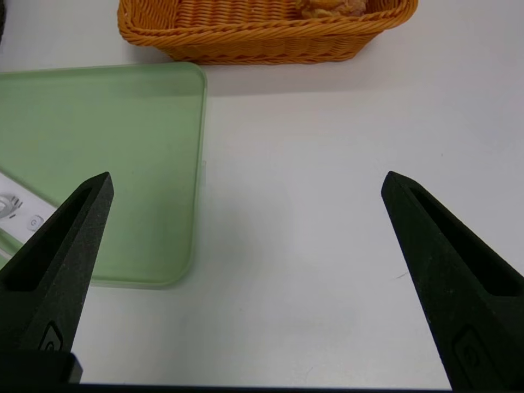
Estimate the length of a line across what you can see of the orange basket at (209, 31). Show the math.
Physical span ≈ 25.9 cm
Edge pixels: (120, 32), (381, 32)
Span in the image = 381 − 120 = 261 px
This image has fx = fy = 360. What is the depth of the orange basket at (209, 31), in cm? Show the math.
Distance = focal length × physical span ÷ span in the image = 360 × 25.9 ÷ 261 = 35.7 cm
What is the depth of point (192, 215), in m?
0.374
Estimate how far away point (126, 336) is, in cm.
34.7
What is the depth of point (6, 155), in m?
0.440
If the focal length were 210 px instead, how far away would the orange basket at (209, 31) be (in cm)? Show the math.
Distance = focal length × physical span ÷ span in the image = 210 × 25.9 ÷ 261 = 20.8 cm
